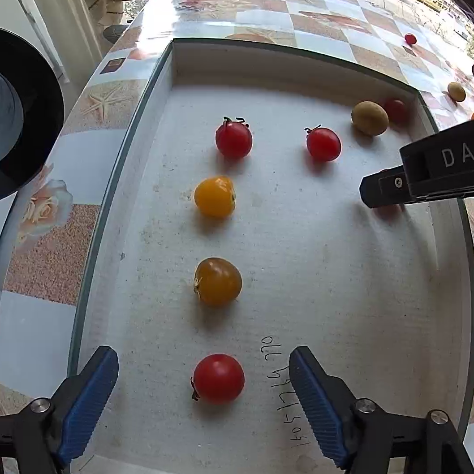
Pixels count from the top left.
<question>I'm trying to figure out if the brown fruit at <370, 118> or the red tomato at <218, 377> is closer to the camera. Which?</question>
<answer>The red tomato.</answer>
<question>Distance, the brown fruit at <370, 118> to the red tomato at <218, 377>, in meters? Roughly is fine.</question>
<answer>Around 0.19 meters.</answer>
<question>Is the red tomato at <218, 377> small enough across to fit a 0.01 meters opening?</question>
<answer>No.</answer>
<question>Could you estimate how far the white tray is from the camera, in meters? Roughly is fine.</question>
<answer>Around 0.13 meters.</answer>
